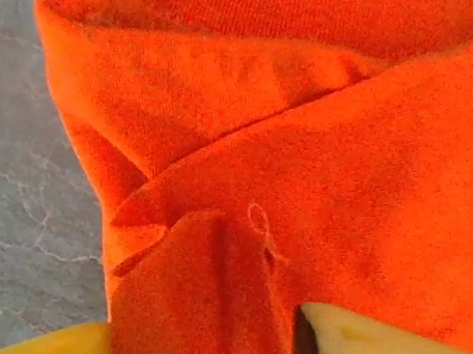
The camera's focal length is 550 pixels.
Up/down (gripper camera) from the gripper axis to the orange cloth @ (421, 158):
Up
the orange cloth @ (421, 158) L/R of the gripper:
Right
